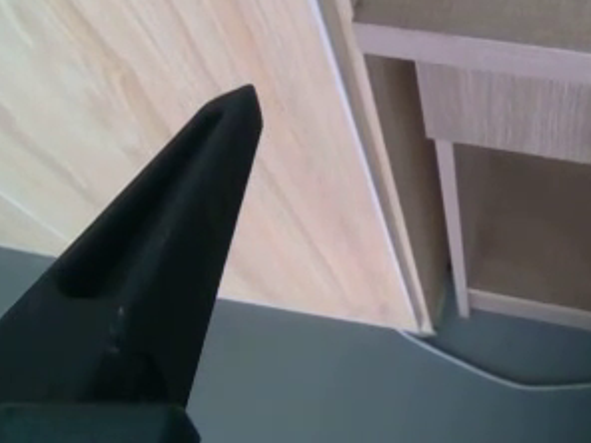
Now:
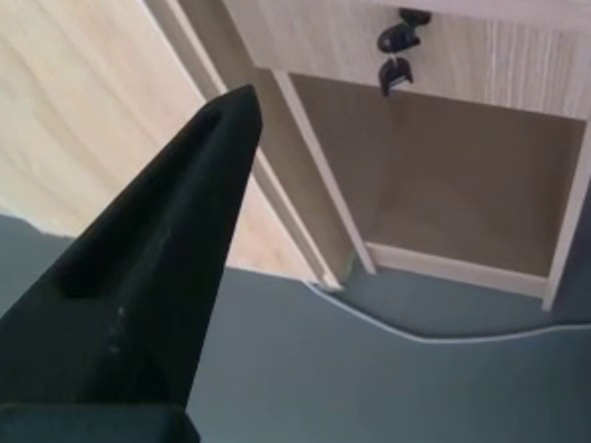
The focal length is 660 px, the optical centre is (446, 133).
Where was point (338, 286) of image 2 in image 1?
[431, 331]
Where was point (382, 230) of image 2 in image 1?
[482, 275]
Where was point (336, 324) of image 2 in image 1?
[430, 371]
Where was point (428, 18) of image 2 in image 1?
out of view
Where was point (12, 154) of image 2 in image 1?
hidden
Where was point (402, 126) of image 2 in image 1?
[495, 163]
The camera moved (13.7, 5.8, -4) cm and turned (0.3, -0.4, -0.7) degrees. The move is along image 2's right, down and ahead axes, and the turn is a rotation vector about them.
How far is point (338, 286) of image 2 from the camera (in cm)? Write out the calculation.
Same point in image 1: (431, 331)
Lens distortion: small
Without the rotation = (431, 331) rotated by (-0.3, 0.4, 0.7) degrees = (433, 335)
Disparity in x = 433 - 338 = 95 px
Pixels from centre = 433 - 446 = -13 px
Depth = (focal length * move right - pixels from centre * move ahead) / disparity = (660 * 13.7 - (-13) * (-4)) / 95 = (9042 - 52) / 95 = 8990 / 95 = 94.6 cm
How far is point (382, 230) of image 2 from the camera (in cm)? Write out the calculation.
Same point in image 1: (482, 275)
Lens distortion: small
Without the rotation = (482, 275) rotated by (-0.3, 0.4, 0.7) degrees = (485, 279)
Disparity in x = 485 - 382 = 103 px
Pixels from centre = 485 - 446 = 39 px
Depth = (focal length * move right - pixels from centre * move ahead) / disparity = (660 * 13.7 - 39 * (-4)) / 103 = (9042 - (-156)) / 103 = 9198 / 103 = 89.3 cm
